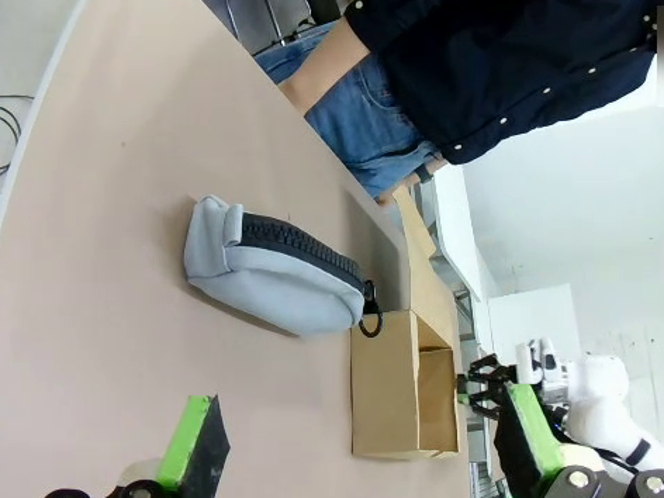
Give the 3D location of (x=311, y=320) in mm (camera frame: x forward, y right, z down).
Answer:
(478, -19, 67)

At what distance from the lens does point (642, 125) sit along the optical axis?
7.701 ft

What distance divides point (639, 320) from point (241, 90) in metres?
3.429

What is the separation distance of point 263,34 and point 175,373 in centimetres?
243.2

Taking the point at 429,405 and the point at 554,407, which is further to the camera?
the point at 554,407

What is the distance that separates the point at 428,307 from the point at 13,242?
1.898 feet

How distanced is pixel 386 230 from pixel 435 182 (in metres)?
0.661

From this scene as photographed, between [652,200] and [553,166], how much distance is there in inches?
32.90

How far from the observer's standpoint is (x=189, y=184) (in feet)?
1.392

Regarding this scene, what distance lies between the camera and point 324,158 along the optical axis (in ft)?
2.326

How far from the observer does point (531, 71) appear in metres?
0.707

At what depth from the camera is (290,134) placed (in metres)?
0.631

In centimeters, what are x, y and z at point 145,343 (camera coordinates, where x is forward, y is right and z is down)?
(34.3, -13.3, 6.8)

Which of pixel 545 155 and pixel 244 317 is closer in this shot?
pixel 244 317

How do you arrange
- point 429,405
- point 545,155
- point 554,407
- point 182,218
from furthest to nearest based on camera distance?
point 545,155 > point 554,407 > point 429,405 > point 182,218

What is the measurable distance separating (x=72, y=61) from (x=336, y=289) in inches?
11.61

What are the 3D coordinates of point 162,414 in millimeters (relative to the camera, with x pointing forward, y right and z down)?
(342, -122, 120)

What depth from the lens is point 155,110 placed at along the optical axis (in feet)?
1.314

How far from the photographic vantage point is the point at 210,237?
0.374m

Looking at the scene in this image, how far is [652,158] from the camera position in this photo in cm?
253.9

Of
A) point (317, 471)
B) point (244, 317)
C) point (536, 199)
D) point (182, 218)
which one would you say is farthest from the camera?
point (536, 199)

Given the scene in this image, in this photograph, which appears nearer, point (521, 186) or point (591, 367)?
point (591, 367)

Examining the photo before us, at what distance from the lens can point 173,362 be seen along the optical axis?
367mm
